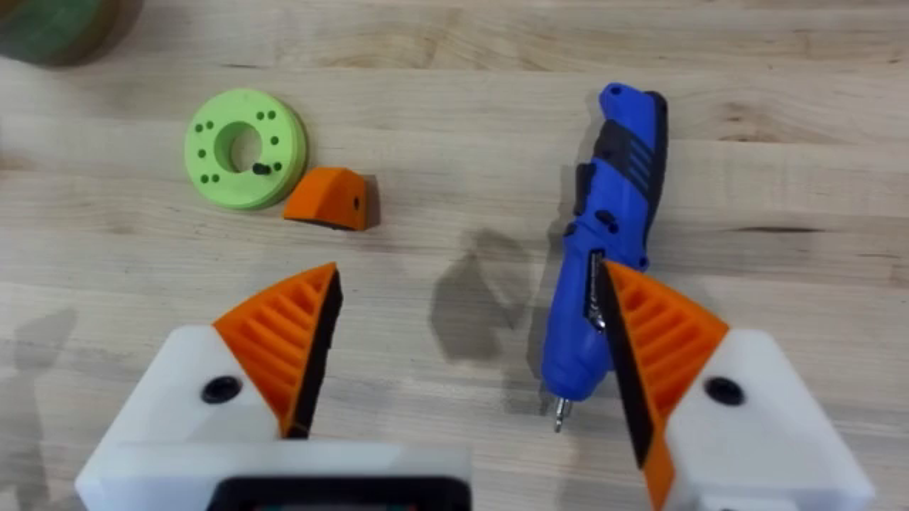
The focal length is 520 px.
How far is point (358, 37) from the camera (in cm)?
38.9
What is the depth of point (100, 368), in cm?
40.9
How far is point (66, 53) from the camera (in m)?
0.403
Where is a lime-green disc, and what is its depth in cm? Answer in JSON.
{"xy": [242, 111], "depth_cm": 37.9}
